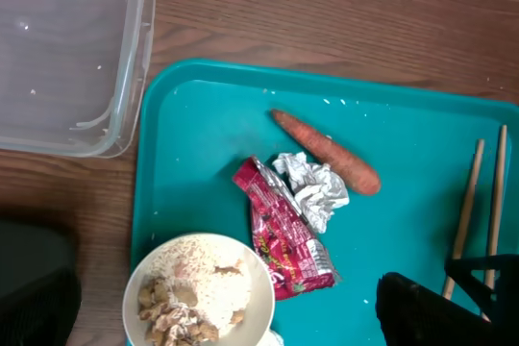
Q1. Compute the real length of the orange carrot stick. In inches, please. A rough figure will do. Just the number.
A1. 5

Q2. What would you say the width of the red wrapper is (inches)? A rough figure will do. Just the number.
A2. 2

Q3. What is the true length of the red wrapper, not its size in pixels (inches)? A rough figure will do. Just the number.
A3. 5

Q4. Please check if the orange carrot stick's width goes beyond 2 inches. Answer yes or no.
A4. No

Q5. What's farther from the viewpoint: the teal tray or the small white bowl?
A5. teal tray

